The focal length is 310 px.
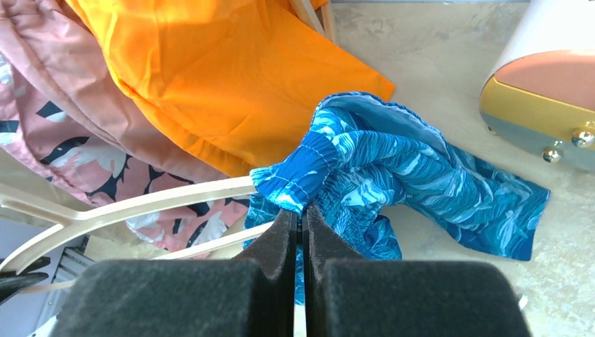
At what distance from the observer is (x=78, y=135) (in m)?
0.36

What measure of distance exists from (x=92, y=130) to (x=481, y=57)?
58.3 cm

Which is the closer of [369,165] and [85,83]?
[369,165]

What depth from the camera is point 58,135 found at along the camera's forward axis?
1.107 feet

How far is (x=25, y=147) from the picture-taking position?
1.020 feet

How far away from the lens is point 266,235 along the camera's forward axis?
97 mm

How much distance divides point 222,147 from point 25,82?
207mm

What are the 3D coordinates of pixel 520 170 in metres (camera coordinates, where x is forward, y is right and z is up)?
(0.466, 0.337, 0.004)

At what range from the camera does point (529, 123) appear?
1.243 ft

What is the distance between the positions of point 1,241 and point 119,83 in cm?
66.7

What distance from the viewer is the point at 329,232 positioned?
9.9 centimetres

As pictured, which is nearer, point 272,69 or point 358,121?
point 358,121

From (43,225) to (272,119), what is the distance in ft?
1.51

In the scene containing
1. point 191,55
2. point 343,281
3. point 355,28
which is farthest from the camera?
point 355,28

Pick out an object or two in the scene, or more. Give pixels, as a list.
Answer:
- hanger (140,203)

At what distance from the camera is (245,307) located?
0.109ft

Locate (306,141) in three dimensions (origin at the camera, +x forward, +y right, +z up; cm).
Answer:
(15.9, 0.2, 1.7)

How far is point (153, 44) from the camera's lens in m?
0.22
